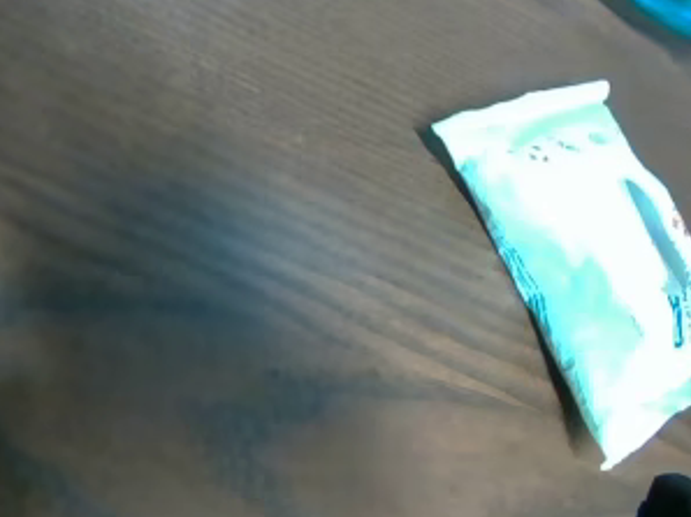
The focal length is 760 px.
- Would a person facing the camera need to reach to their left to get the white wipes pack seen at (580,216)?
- yes
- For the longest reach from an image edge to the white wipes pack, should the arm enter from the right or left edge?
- left
